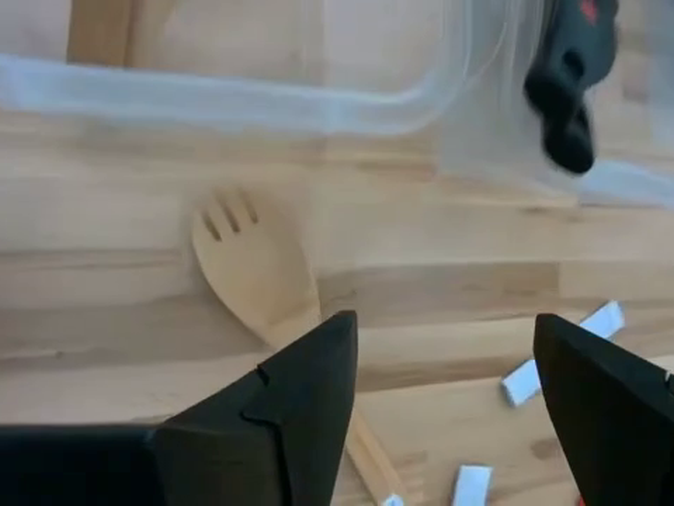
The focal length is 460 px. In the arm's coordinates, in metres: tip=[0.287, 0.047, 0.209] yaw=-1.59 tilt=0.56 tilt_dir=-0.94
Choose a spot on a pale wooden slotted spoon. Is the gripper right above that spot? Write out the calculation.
Pale wooden slotted spoon: pixel (252, 263)
Going straight down, the gripper lands at: (279, 281)
Gap right in the picture ≈ -0.016 m
Gap up in the picture ≈ 0.012 m
Picture right, in the arm's axes = (cos(yaw), sin(yaw)) = (cos(-1.59), sin(-1.59)) = (-0.019, -1.000)
Picture up, in the arm's axes = (-sin(yaw), cos(yaw)) = (1.000, -0.019)
Move = gap right × picture right + gap up × picture up = -0.016 × (-0.019, -1.000) + 0.012 × (1.000, -0.019) = (0.012, 0.016) m
New position = tip + move = (0.287, 0.047) + (0.012, 0.016) = (0.299, 0.063) m
Distance to move = √(0.012² + 0.016²) = 0.02000 m
Lined up (within 0.02 m)? 0.02000 ≥ 0.02, so no
